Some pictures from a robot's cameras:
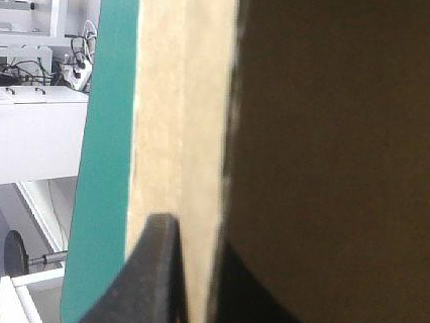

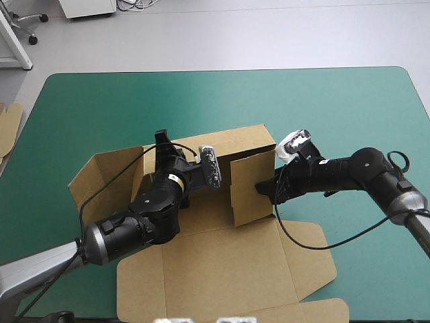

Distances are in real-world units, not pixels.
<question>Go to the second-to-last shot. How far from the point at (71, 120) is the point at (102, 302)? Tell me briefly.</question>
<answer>Straight line: 2.55 m.</answer>
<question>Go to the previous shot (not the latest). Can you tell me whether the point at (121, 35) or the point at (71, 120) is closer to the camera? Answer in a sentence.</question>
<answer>The point at (121, 35) is closer to the camera.</answer>
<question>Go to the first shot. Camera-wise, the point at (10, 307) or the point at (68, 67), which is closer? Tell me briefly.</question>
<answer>The point at (10, 307), it seems.</answer>
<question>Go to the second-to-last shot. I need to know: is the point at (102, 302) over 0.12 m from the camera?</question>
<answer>no</answer>
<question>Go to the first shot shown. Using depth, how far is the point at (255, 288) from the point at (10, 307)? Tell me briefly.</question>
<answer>1.92 m</answer>
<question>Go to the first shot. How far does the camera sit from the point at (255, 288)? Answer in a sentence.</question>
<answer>It's about 0.09 m away.</answer>
